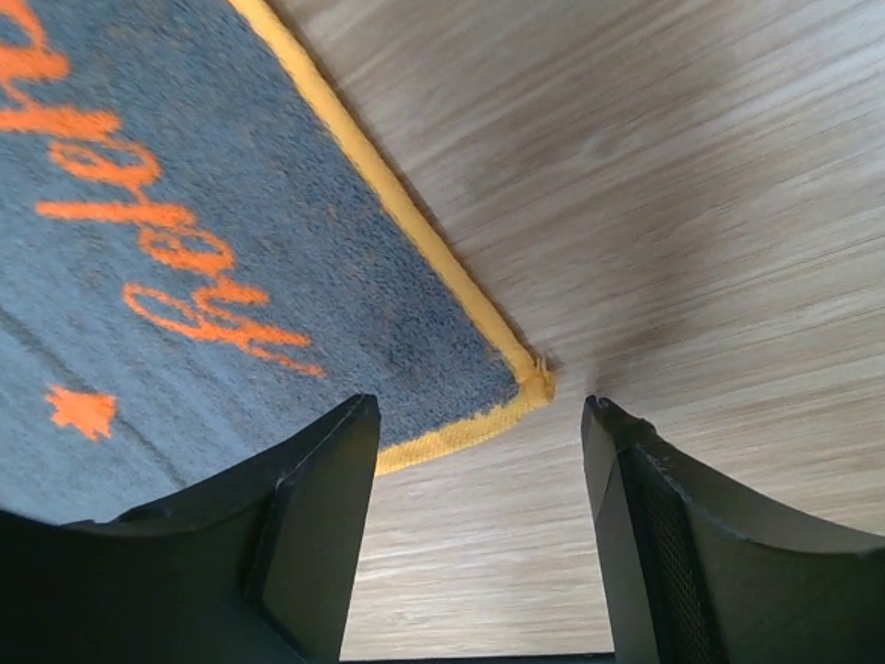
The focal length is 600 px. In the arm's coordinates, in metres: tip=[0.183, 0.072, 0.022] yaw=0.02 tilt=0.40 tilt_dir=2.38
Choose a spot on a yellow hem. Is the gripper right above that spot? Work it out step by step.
Yellow hem: at (536, 380)
Going straight down, the gripper lands at: (488, 384)
Error right in the picture ≈ 0.012 m
Error up in the picture ≈ 0.005 m
Picture right, in the arm's axes = (cos(yaw), sin(yaw)) = (cos(0.02), sin(0.02)) = (1.000, 0.020)
Picture up, in the arm's axes = (-sin(yaw), cos(yaw)) = (-0.020, 1.000)
Move = error right · picture right + error up · picture up = 0.012 · (1.000, 0.020) + 0.005 · (-0.020, 1.000) = (0.012, 0.005) m
Target = tip + move = (0.183, 0.072) + (0.012, 0.005) = (0.195, 0.077) m
Distance to move = √(0.012² + 0.005²) = 0.013 m
Lined up (within 0.02 m)? 0.013 < 0.02, so yes
